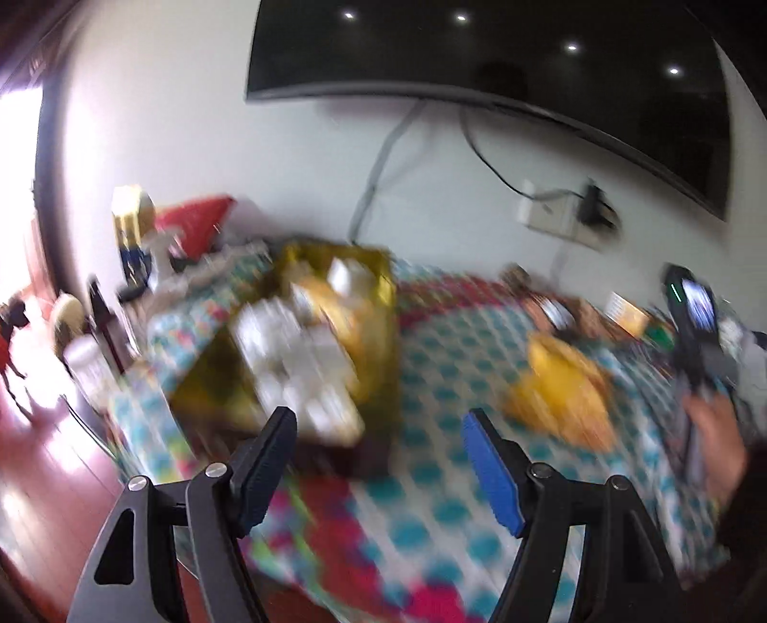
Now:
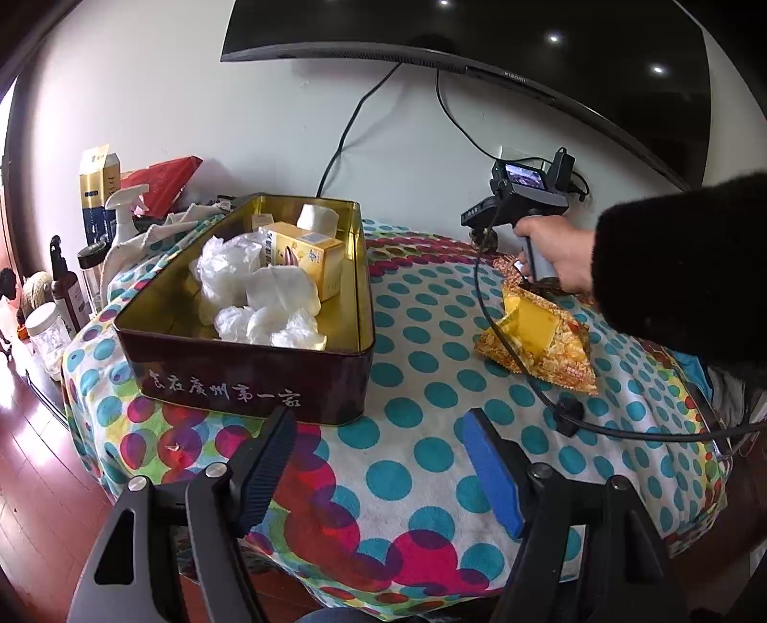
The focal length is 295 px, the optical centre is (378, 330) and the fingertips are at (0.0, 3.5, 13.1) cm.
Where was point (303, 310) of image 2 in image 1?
[336, 380]
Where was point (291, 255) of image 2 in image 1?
[324, 315]
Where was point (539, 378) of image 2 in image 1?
[559, 434]
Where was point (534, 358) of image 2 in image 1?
[556, 416]
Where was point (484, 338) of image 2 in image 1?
[510, 395]
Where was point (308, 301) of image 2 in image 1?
[341, 370]
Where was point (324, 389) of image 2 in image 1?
[353, 446]
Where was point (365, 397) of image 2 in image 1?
[392, 456]
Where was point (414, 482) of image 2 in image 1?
[431, 537]
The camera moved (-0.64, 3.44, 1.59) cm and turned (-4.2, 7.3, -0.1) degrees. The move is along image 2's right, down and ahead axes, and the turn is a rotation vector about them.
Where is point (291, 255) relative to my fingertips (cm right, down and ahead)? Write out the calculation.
In image 1: (324, 315)
Lens distortion: too large to triangulate
Estimated depth ≈ 24.1 cm
Right of the camera ≈ -7.5 cm
Down from the camera ≈ -6.5 cm
From the fingertips = (right, down, depth) - fingertips = (-7.5, -6.5, 24.1) - (0.0, 3.5, 13.1) = (-7.5, -10.0, 11.0) cm
Would closing now pinch that exact spot? no
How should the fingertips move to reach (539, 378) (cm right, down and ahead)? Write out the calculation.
In image 1: (559, 434)
Lens distortion: too large to triangulate
Estimated depth ≈ 22.9 cm
Right of the camera ≈ 14.1 cm
Down from the camera ≈ 4.2 cm
From the fingertips = (right, down, depth) - fingertips = (14.1, 4.2, 22.9) - (0.0, 3.5, 13.1) = (14.1, 0.7, 9.8) cm
Would closing now pinch that exact spot? no
